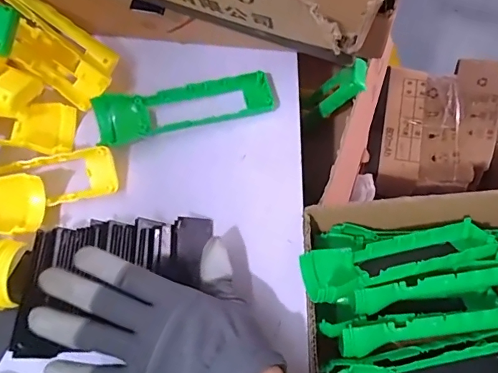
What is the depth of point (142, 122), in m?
0.415
